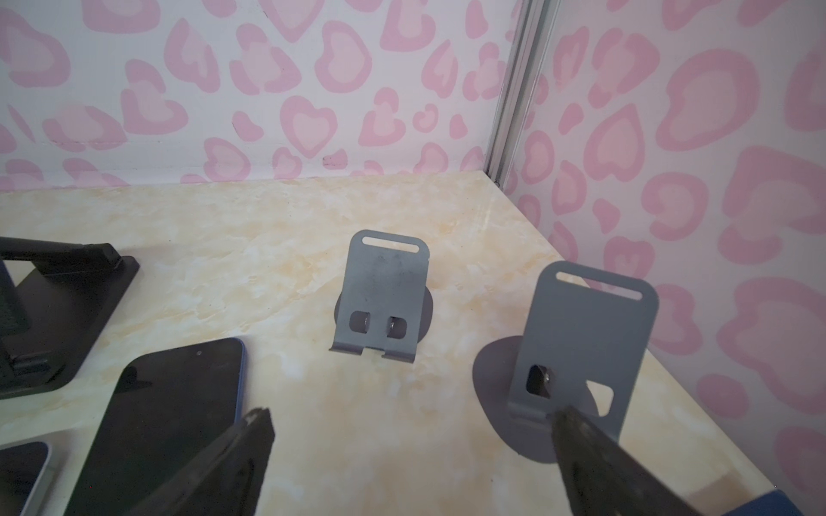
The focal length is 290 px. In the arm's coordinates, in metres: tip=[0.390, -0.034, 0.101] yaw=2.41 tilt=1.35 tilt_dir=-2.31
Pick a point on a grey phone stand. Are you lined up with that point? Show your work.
Grey phone stand: pixel (585, 340)
Spot straight below the gripper: (396, 506)
Gap right in the picture ≈ 0.094 m
Gap up in the picture ≈ 0.051 m
Picture right, in the arm's axes = (cos(yaw), sin(yaw)) = (cos(2.41), sin(2.41)) = (-0.744, 0.668)
Picture up, in the arm's axes = (-sin(yaw), cos(yaw)) = (-0.668, -0.744)
Move = gap right × picture right + gap up × picture up = 0.094 × (-0.744, 0.668) + 0.051 × (-0.668, -0.744) = (-0.104, 0.025) m
Target = tip + move = (0.390, -0.034) + (-0.104, 0.025) = (0.286, -0.009) m
Length of the move = √((-0.104)² + 0.025²) = 0.107 m
Lined up (within 0.02 m)? 0.107 ≥ 0.02, so no
